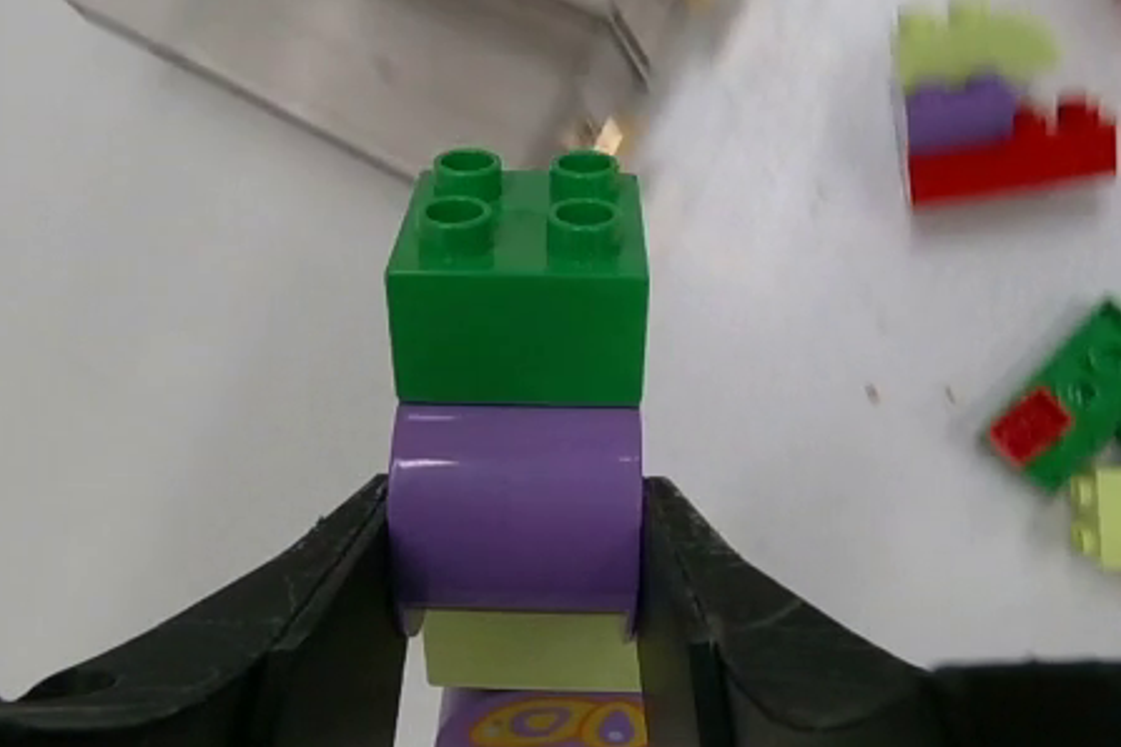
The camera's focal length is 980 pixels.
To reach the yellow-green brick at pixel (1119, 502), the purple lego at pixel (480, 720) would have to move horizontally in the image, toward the right.
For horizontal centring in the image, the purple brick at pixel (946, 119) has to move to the left.
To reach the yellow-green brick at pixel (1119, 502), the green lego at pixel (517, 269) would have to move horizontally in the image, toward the right.
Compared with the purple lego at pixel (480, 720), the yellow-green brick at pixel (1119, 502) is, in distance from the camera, farther.
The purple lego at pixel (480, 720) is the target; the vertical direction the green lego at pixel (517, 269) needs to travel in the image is down.
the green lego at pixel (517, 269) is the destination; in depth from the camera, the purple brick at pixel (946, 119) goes closer
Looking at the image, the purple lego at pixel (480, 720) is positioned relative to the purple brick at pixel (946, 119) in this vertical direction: down.
